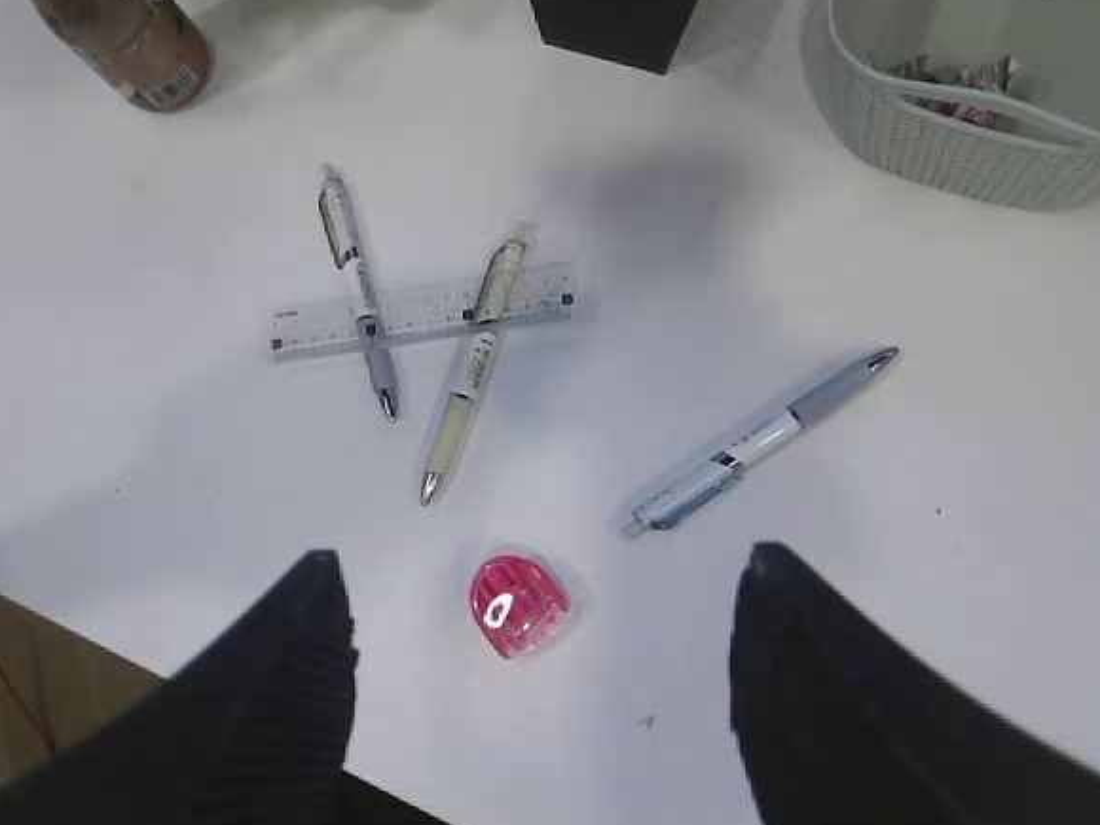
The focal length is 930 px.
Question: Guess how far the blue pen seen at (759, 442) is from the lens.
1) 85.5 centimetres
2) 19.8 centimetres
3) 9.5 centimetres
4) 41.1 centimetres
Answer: 4) 41.1 centimetres

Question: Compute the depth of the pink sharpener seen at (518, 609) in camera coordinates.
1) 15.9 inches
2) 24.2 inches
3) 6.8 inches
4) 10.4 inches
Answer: 1) 15.9 inches

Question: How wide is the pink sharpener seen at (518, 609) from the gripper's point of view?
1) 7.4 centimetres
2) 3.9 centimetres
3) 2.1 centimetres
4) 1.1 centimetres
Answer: 2) 3.9 centimetres

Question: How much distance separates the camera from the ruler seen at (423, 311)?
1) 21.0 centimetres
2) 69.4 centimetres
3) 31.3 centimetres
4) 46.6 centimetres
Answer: 4) 46.6 centimetres

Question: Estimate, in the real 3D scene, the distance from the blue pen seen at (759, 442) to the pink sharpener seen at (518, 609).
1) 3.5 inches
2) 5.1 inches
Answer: 2) 5.1 inches

